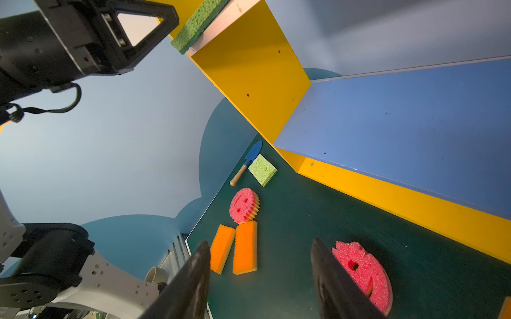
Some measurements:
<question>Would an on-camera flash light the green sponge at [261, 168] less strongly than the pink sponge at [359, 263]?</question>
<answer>yes</answer>
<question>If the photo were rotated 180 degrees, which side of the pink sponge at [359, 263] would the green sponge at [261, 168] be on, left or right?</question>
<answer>right</answer>
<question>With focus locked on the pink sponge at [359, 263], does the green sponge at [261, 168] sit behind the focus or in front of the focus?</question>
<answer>behind the focus</answer>
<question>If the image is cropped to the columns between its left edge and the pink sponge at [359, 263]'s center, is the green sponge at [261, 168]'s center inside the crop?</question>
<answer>yes</answer>
